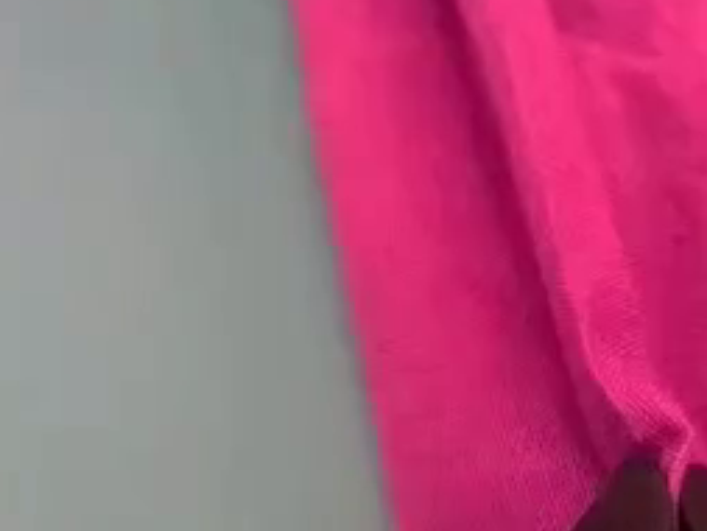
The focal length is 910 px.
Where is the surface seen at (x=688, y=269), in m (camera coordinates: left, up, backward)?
(-0.061, 0.000, -0.158)

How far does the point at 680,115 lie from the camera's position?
17.3 cm

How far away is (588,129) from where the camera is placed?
0.175m

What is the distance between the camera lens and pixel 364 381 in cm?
16.4

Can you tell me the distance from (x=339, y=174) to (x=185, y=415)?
5.6 cm

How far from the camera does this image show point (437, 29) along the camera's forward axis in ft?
0.655

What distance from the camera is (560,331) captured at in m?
0.156

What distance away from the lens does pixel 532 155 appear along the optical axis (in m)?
0.172

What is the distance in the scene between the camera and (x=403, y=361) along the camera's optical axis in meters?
0.166

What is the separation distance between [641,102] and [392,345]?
0.228 feet

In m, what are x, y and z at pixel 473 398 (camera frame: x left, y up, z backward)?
(-0.021, -0.023, -0.159)

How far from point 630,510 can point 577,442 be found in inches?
2.66

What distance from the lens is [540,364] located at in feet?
0.521

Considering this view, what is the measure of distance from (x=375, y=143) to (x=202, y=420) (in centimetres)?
6.5

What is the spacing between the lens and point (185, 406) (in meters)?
0.167

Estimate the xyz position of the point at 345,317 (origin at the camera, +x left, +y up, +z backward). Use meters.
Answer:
(0.001, -0.010, -0.170)
